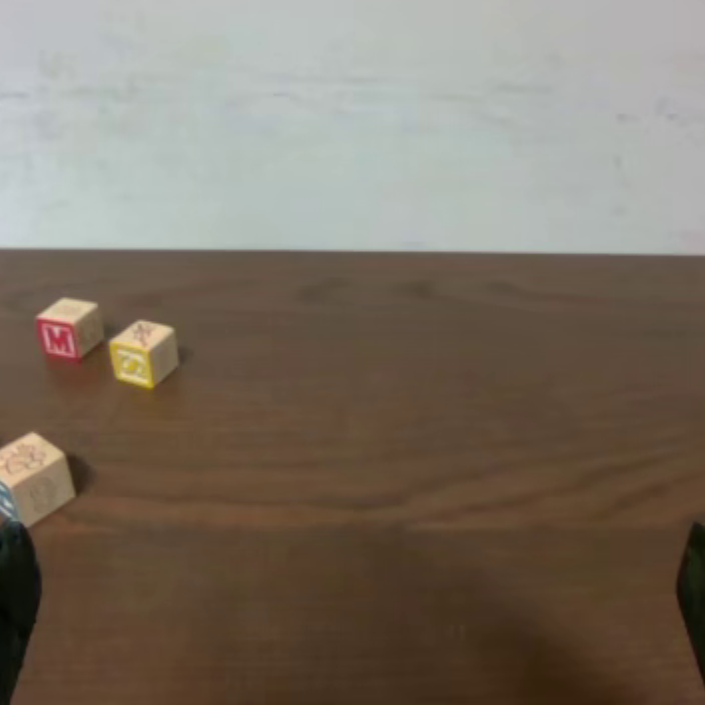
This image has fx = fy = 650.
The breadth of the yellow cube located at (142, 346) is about 4 centimeters.
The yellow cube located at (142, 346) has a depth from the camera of 41 centimeters.
